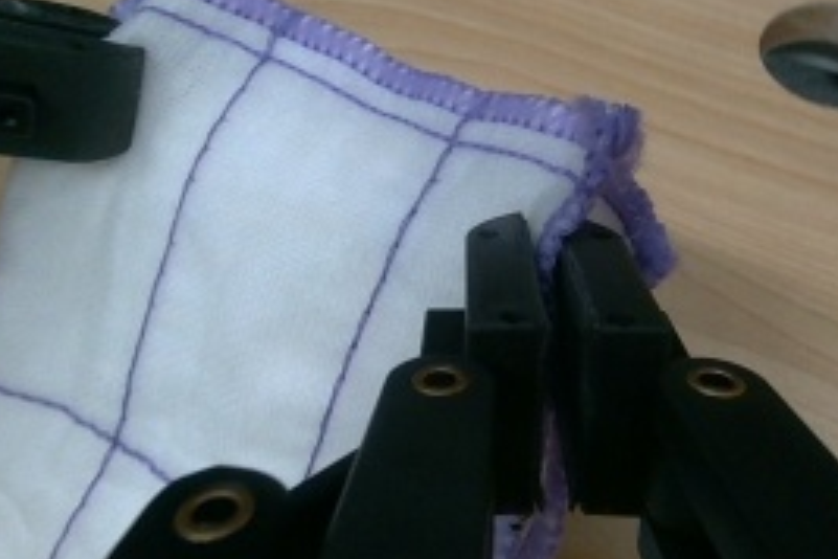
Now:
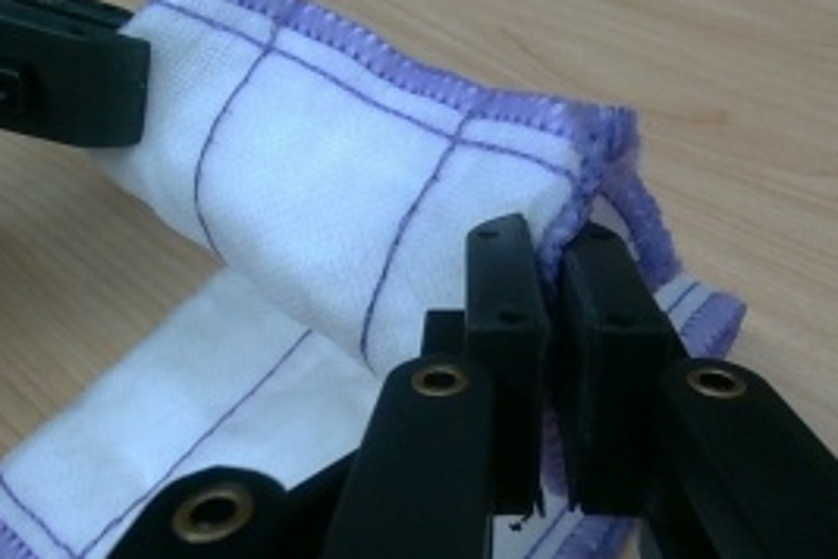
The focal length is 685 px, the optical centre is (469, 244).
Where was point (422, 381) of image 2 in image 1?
on the gripper
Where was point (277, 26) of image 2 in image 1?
moved
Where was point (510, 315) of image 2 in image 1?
on the gripper
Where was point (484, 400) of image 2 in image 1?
on the gripper
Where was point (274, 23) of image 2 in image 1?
moved
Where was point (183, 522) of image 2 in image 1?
on the gripper
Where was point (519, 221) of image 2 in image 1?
moved
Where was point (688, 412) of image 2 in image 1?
on the gripper
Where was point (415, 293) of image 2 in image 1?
moved
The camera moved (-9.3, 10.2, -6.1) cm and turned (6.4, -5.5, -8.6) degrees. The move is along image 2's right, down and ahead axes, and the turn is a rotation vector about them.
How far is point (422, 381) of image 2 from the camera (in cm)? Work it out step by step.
In image 1: it moves with the camera, so can't triangulate
Depth ≈ 7.0 cm
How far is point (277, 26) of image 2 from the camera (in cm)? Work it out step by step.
In image 1: it moved, so can't triangulate
Depth ≈ 12.6 cm
